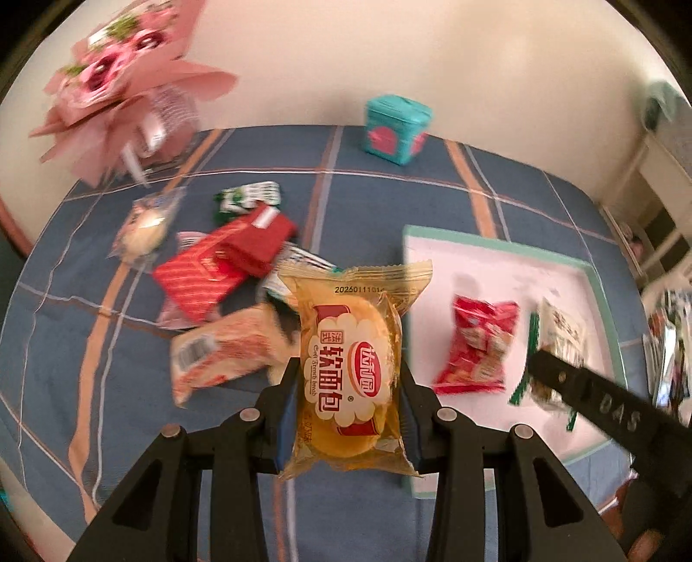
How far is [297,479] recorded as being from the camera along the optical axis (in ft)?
0.522

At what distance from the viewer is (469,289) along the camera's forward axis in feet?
0.803

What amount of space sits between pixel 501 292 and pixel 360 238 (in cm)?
16.0

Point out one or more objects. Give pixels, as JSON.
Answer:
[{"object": "blue plaid tablecloth", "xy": [65, 302]}]

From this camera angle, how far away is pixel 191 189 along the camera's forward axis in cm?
29.5

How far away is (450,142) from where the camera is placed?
40.1 cm

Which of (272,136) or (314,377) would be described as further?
(272,136)

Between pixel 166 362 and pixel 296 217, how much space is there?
0.198 meters

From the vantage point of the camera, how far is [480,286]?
247 mm

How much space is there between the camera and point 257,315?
7.39 inches

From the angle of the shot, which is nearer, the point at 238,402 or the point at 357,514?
the point at 357,514

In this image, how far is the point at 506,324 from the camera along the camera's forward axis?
0.599ft

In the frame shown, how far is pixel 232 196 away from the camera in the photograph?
0.847ft

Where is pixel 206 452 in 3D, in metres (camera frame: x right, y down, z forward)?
(-0.041, 0.047, 0.062)

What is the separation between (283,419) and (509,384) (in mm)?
212

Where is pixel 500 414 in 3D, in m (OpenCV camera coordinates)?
(0.135, 0.102, 0.186)

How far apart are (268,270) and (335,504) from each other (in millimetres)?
193

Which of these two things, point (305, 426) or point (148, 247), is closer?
point (305, 426)
